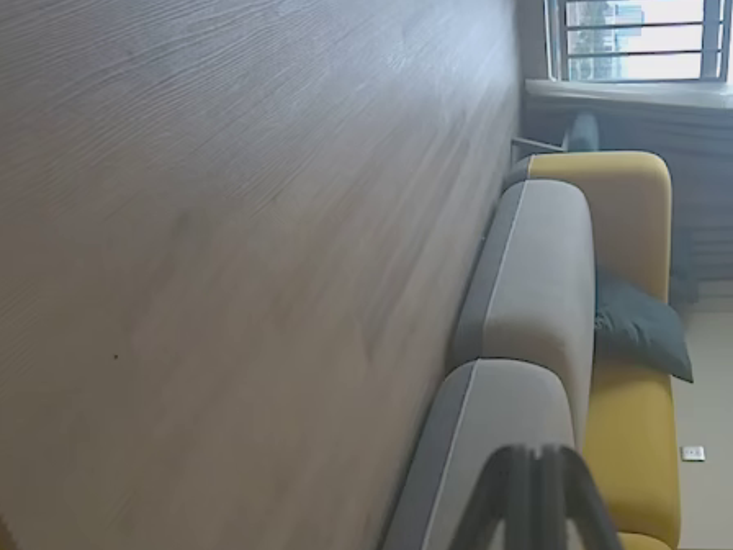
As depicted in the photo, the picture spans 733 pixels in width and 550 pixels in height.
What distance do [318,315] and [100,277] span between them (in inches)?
20.41

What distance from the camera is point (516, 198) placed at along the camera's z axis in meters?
2.770

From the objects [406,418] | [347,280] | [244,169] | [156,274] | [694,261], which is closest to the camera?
[156,274]

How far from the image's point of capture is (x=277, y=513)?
44.86 inches

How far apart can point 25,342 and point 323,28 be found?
2.749ft

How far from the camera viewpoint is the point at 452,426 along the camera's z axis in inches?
68.11

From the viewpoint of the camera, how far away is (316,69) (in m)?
1.366

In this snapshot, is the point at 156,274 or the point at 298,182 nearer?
the point at 156,274

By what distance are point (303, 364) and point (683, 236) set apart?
9.733ft

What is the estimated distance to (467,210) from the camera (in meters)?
2.419

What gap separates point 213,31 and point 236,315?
34.3cm

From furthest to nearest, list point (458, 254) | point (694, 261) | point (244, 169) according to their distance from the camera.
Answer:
1. point (694, 261)
2. point (458, 254)
3. point (244, 169)

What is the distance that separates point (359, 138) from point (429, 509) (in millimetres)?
707

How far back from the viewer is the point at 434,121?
2084mm

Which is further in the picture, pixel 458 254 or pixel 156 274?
pixel 458 254

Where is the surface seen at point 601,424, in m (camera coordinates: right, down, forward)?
(0.725, 0.471, 2.420)

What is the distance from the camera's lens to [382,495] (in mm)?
1562

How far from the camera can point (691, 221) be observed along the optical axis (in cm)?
369.0

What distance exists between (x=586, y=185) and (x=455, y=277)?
0.960m

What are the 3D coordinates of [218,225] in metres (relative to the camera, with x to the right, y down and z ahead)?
(-0.174, -0.056, 1.050)

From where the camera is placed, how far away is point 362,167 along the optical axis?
1.556 m

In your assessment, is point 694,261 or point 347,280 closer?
point 347,280

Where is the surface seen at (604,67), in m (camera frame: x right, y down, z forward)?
(1.104, -0.979, 3.750)
